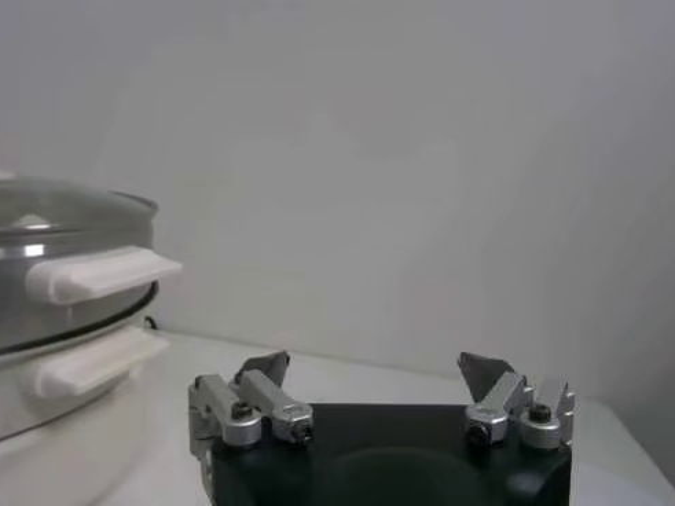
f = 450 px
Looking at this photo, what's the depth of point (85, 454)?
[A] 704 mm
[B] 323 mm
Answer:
B
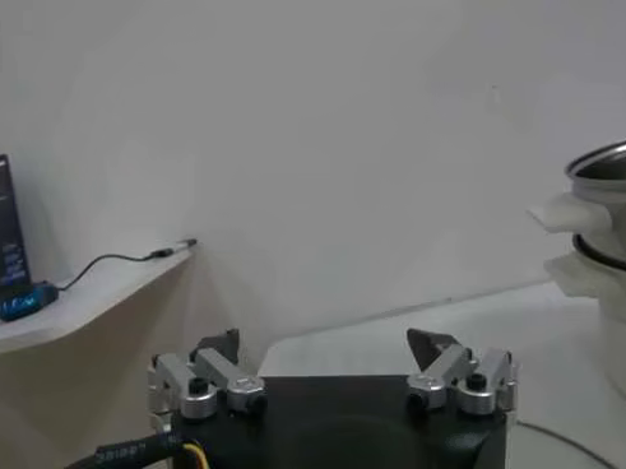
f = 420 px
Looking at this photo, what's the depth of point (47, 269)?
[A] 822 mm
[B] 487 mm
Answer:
A
